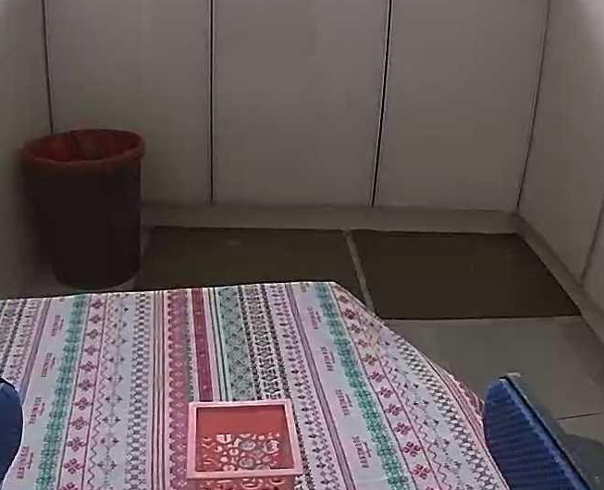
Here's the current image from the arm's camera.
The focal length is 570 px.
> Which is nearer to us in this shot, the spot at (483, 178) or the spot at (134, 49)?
The spot at (134, 49)
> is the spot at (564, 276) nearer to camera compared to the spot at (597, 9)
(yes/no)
No
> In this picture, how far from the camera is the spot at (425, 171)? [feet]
4.6 feet
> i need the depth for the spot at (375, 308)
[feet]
4.0 feet
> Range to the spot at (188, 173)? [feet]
4.5 feet
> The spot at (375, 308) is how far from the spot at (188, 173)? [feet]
1.8 feet
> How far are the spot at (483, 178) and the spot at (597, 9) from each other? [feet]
1.8 feet
